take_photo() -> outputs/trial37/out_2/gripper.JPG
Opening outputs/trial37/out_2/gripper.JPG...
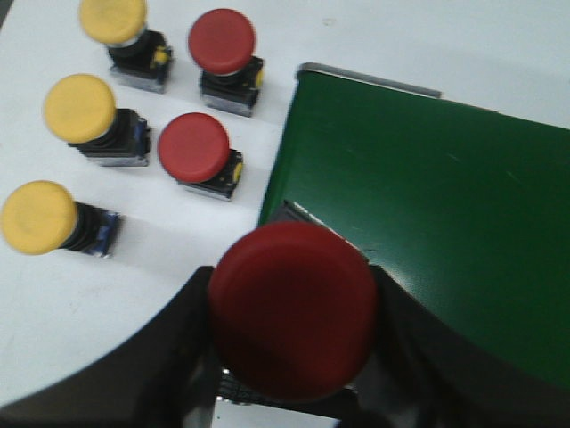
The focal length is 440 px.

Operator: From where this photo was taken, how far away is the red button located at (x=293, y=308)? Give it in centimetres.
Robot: 9.7 cm
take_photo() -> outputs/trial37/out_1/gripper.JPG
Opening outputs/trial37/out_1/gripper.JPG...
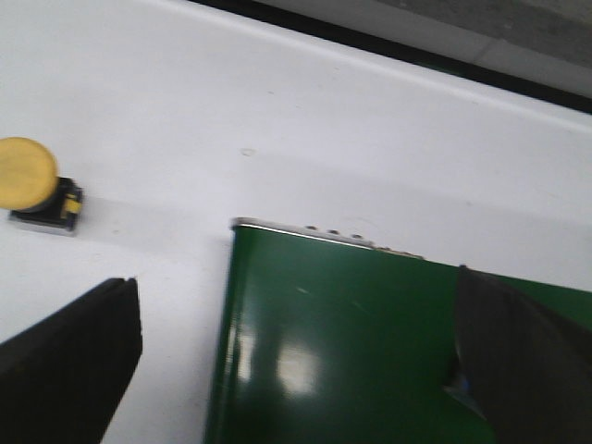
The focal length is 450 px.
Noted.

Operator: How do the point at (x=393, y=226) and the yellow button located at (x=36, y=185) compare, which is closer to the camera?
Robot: the yellow button located at (x=36, y=185)
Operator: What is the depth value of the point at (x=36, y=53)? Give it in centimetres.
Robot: 32.6 cm
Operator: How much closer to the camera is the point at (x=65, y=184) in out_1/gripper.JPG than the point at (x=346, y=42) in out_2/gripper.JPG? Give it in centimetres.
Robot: 5.8 cm
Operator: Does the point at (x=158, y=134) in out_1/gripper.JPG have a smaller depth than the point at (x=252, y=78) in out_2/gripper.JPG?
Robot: no
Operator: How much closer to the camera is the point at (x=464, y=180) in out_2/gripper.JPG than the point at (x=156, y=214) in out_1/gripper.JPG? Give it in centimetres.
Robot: 7.7 cm
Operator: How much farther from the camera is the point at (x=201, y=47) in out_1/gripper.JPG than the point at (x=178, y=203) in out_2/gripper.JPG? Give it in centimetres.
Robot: 5.8 cm
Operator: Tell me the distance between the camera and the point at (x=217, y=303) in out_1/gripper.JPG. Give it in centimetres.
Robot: 29.9 cm
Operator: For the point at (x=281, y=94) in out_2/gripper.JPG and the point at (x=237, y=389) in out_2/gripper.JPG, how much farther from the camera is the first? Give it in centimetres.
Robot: 10.4 cm
